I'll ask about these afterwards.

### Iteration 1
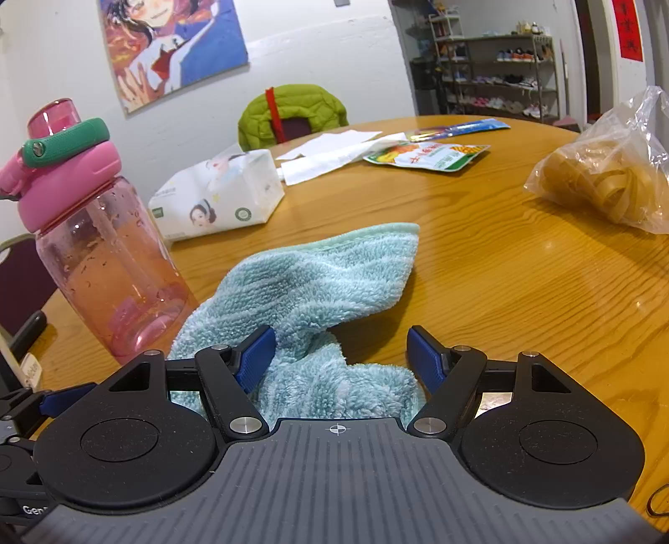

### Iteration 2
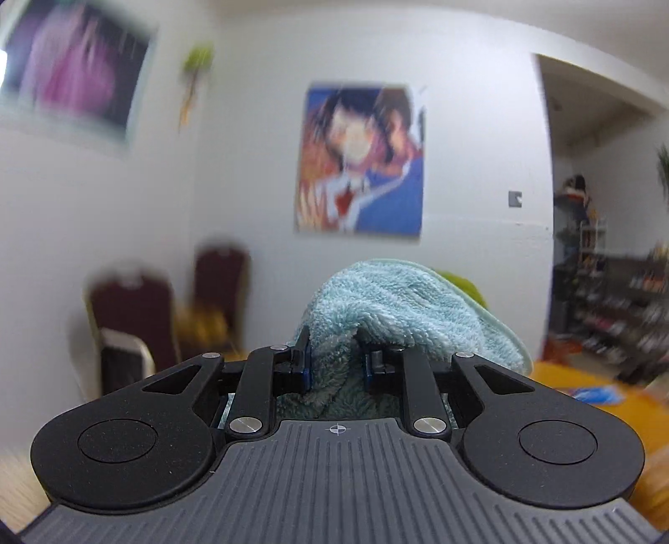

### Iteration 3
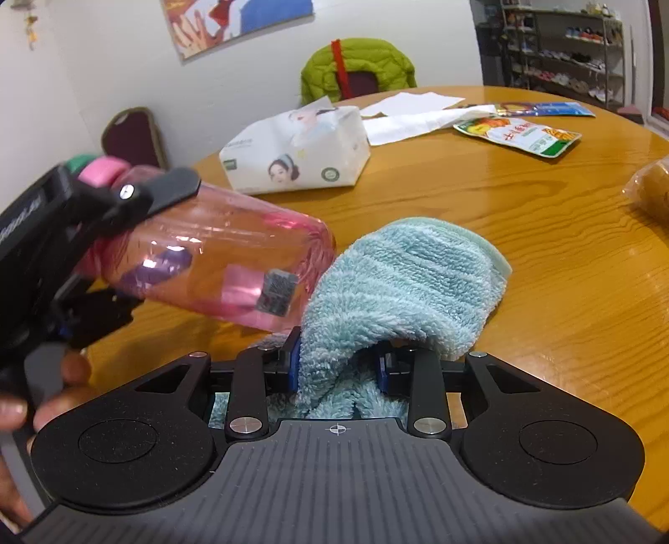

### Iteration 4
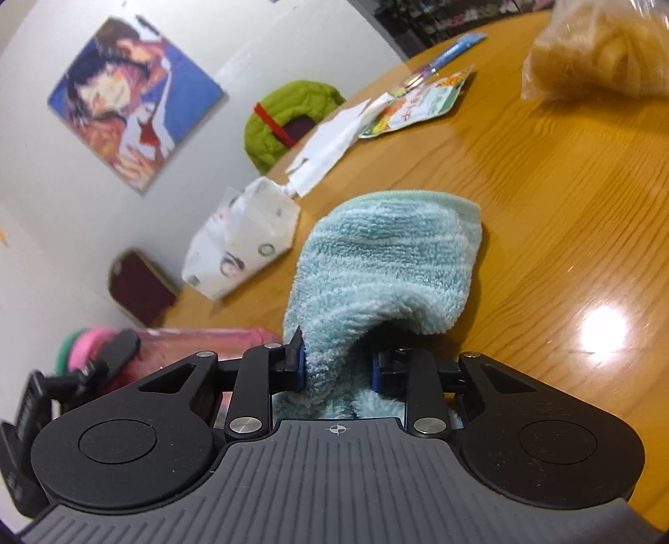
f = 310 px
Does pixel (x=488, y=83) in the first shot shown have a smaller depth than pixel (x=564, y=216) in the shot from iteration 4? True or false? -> False.
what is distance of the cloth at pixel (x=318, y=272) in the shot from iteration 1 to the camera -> About 14.7 centimeters.
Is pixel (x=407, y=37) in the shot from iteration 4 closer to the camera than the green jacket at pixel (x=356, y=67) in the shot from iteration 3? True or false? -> False.
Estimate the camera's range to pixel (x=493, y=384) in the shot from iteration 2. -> About 7.6 centimeters.
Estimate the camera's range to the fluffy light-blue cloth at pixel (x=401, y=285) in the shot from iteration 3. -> About 11.6 centimeters.
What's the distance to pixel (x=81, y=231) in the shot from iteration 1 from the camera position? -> About 11.2 centimeters.
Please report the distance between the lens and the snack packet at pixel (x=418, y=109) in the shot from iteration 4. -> About 33.2 centimeters.
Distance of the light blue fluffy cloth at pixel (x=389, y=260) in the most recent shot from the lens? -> About 12.7 centimeters.
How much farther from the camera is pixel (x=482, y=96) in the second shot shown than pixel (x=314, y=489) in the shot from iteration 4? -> 154.5 centimeters.
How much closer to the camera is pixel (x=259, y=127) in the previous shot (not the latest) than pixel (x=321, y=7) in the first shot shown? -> 90.5 centimeters.
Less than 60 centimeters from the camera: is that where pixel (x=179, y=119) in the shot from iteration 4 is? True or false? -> False.
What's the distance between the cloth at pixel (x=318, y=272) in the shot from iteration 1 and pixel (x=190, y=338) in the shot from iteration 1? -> About 7.7 centimeters.
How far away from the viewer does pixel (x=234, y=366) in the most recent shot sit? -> About 8.9 centimeters.
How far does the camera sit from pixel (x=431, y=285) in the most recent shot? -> About 12.1 centimeters.
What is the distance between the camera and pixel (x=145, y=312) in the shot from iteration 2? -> About 108.3 centimeters.
